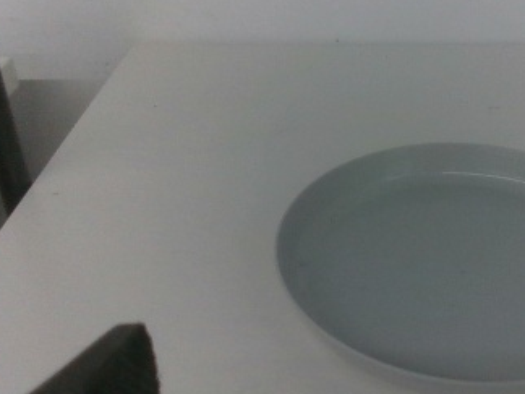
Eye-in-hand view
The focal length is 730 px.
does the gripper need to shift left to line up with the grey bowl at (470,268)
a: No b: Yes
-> a
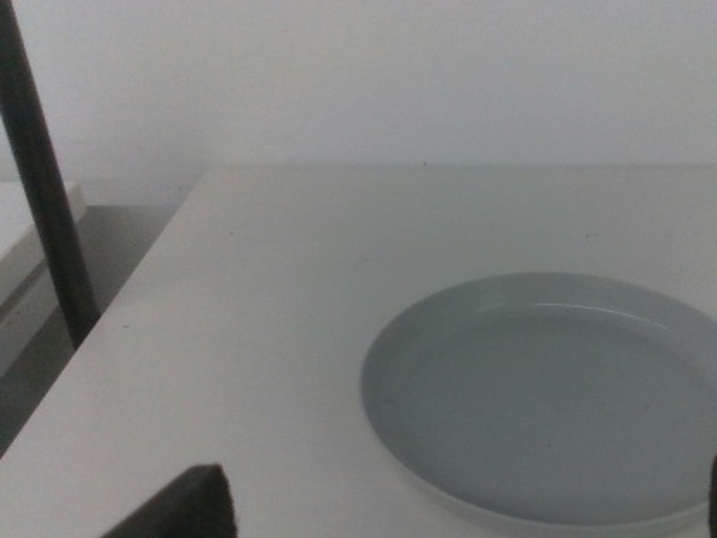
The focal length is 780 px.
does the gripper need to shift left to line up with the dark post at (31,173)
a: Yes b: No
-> a
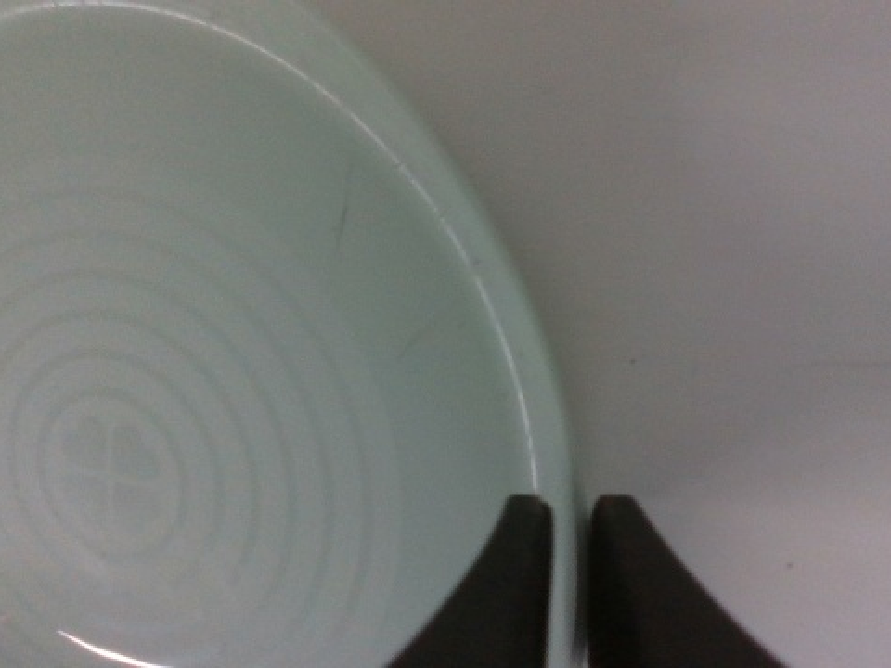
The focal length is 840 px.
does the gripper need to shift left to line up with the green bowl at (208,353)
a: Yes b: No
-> a
